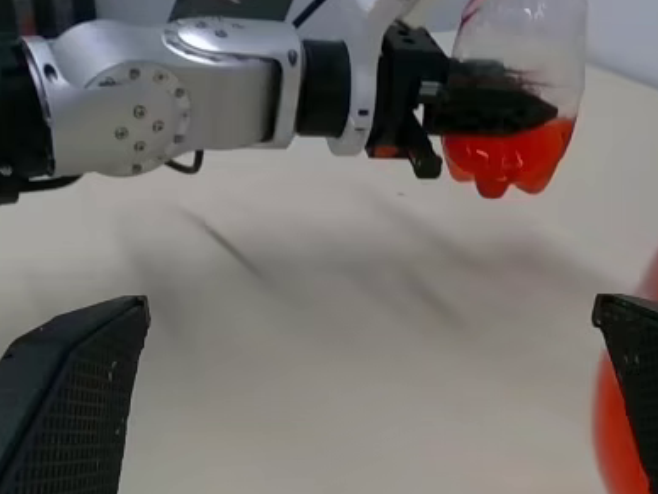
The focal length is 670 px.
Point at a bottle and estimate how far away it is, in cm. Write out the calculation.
Location: (523, 22)
Edge pixels: (456, 40), (584, 55)
Size in pixels = √((584 − 456)² + (55 − 40)²) = 129 px
Physical size ≈ 6.2 cm
Distance = focal length × physical size / size in pixels = 670 × 6.2 / 129 = 32.2 cm
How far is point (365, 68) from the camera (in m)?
0.308
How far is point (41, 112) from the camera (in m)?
0.272
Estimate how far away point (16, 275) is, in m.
0.377
